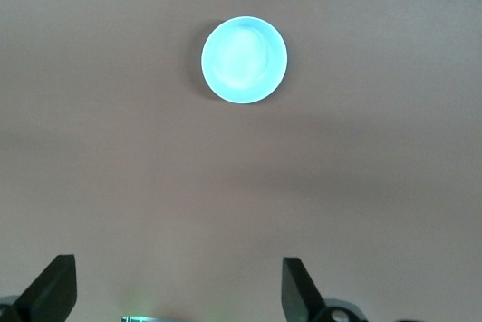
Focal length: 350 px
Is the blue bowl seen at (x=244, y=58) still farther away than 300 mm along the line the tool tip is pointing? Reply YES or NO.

YES

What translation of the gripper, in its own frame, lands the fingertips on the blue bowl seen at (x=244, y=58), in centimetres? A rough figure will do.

Go 7 cm to the right, 14 cm up and 38 cm forward.

